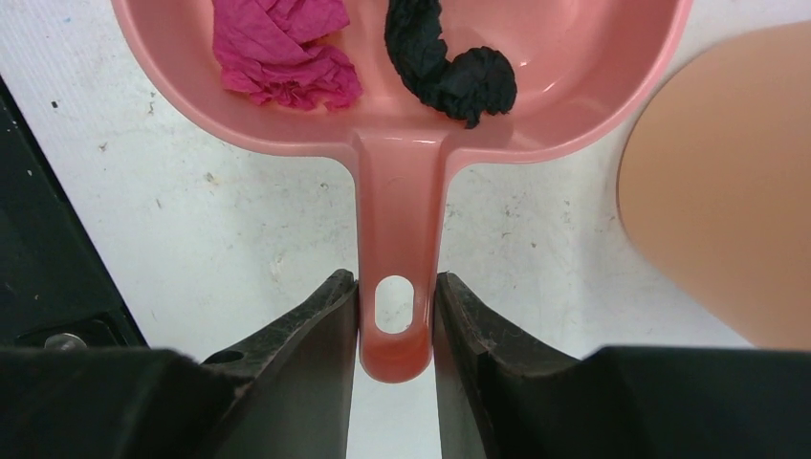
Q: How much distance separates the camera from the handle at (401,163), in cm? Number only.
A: 11.9
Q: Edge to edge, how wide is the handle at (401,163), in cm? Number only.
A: 2.4
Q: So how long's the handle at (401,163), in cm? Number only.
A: 7.9
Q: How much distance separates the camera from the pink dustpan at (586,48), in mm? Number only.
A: 128
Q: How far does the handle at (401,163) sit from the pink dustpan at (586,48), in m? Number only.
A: 0.069
